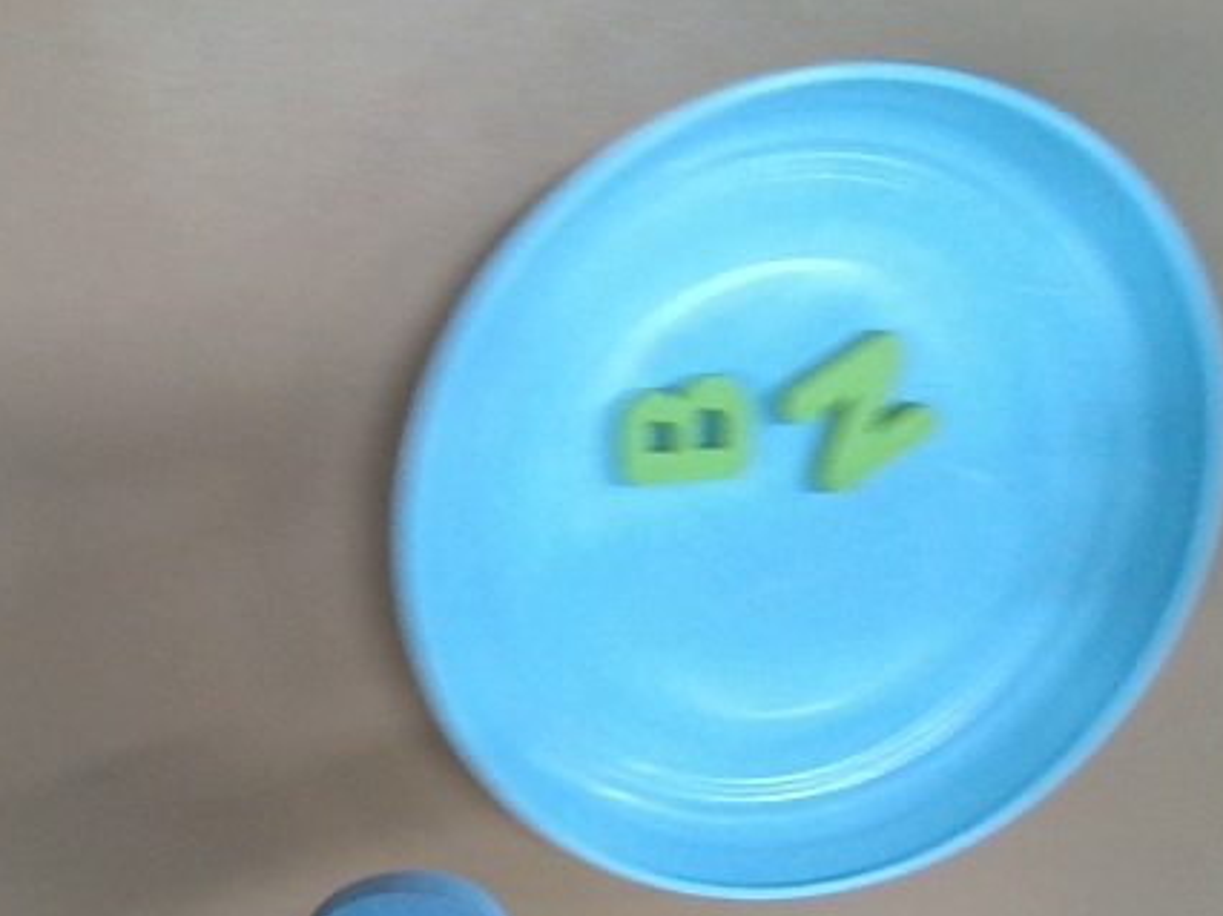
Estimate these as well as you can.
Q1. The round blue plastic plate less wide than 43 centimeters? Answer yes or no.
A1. Yes.

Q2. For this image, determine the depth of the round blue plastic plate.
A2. I'd estimate 26.8 centimeters.

